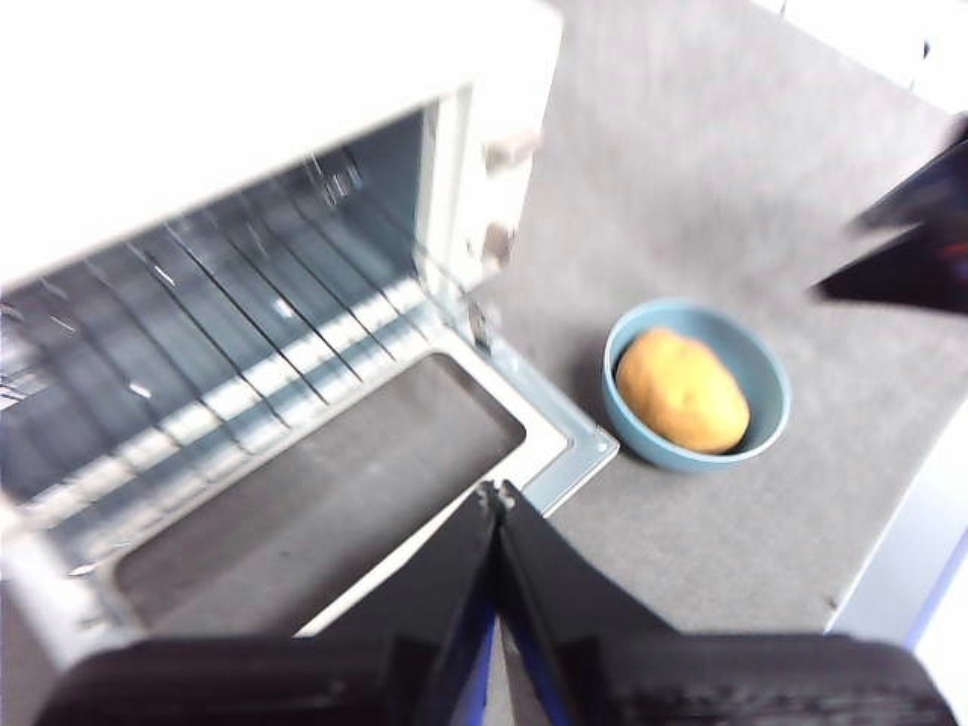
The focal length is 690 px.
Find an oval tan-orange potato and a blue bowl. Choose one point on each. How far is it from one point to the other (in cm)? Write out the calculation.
Oval tan-orange potato: at (673, 381), depth ≈ 43.3 cm
Blue bowl: at (753, 366), depth ≈ 46.8 cm
Offset in the image plane ≈ 6.4 cm
Depth offset = 46.8 − 43.3 = 3.5 cm
Distance = √(offset in the image plane² + depth offset²) = √(6.4² + 3.5²) = 7.3 cm
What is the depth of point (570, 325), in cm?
52.9
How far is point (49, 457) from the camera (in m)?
0.382
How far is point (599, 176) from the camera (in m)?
0.636
